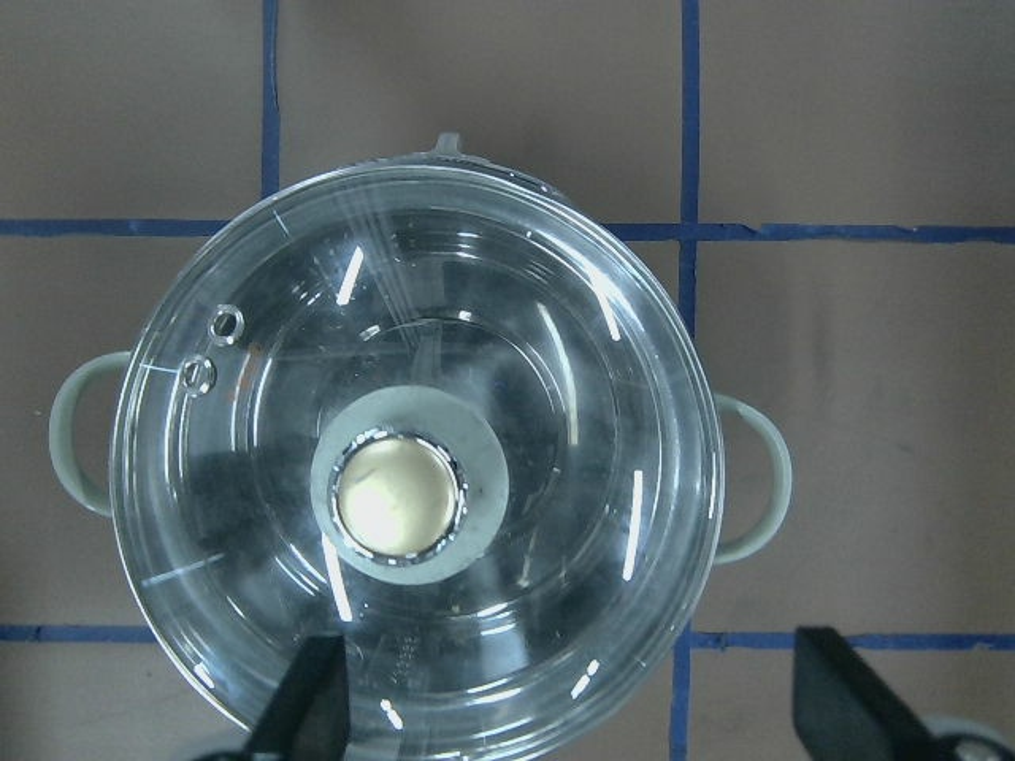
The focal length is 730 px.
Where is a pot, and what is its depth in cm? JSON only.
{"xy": [417, 428], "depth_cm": 23.5}
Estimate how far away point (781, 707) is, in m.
0.432
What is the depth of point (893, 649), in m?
0.431
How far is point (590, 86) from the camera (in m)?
0.418
